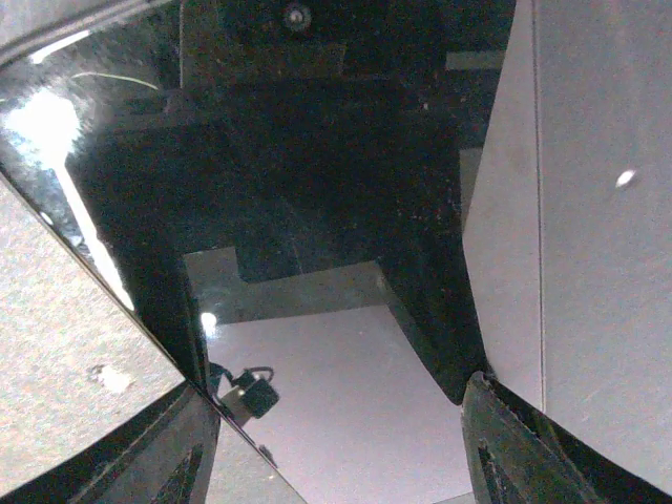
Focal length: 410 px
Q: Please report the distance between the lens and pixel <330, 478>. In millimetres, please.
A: 127 mm
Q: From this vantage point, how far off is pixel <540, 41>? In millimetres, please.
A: 62 mm
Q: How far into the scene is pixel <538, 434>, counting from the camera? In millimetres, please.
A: 64 mm
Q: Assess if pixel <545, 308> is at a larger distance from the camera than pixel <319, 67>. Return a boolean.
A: true
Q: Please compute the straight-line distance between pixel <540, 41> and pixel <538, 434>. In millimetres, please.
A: 61 mm
